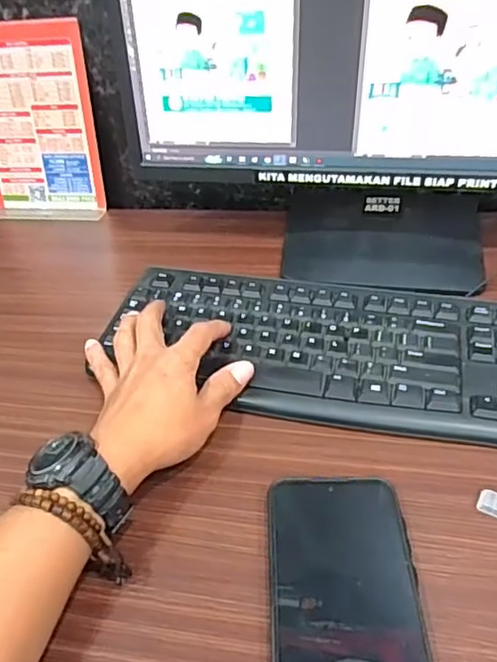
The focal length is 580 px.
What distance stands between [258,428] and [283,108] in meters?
0.290

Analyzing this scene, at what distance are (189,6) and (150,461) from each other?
381mm

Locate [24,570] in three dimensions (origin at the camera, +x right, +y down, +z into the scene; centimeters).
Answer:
(-11.4, 12.2, 28.7)

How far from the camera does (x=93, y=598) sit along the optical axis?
0.338 m

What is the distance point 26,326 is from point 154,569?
283 millimetres

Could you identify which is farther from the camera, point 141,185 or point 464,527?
point 141,185

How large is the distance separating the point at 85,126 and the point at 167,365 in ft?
1.269

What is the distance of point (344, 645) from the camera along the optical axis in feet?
0.996

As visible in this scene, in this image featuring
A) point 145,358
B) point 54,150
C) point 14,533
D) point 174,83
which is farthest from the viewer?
point 54,150

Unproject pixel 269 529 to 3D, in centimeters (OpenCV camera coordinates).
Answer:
(1.2, 12.2, 36.2)

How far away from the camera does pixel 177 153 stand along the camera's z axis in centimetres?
57.0

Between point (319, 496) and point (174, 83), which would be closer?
point (319, 496)

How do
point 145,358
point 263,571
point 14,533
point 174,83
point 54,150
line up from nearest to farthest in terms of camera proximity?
1. point 14,533
2. point 263,571
3. point 145,358
4. point 174,83
5. point 54,150

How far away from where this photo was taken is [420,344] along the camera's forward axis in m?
0.469

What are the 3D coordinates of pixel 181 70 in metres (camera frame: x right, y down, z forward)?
(-0.061, -0.236, 0.521)

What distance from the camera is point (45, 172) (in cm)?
68.7

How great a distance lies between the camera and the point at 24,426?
0.457m

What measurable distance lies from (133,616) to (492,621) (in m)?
0.197

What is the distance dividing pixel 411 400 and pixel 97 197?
456mm

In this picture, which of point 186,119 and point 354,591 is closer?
point 354,591

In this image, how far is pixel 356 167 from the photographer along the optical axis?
1.801 feet

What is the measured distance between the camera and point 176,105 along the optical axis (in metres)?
0.541

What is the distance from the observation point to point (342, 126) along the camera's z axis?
1.734 ft
